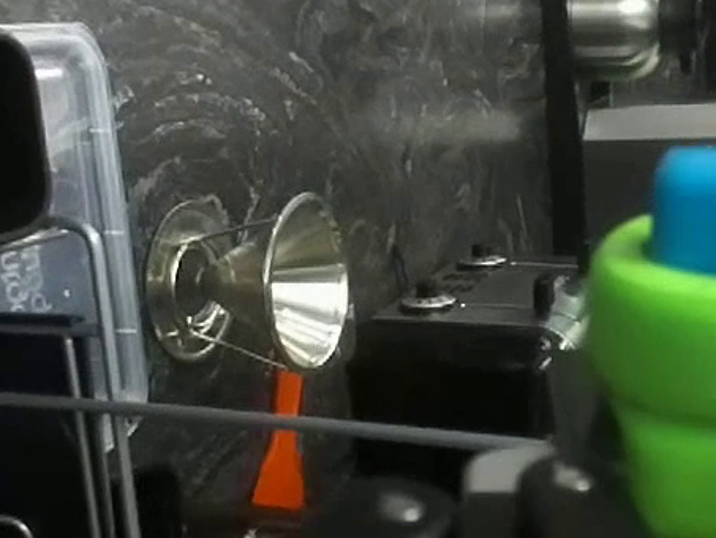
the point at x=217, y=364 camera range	750 millimeters
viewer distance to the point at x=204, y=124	751 millimeters
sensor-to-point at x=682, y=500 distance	136 millimeters
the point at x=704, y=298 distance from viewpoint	131 millimeters
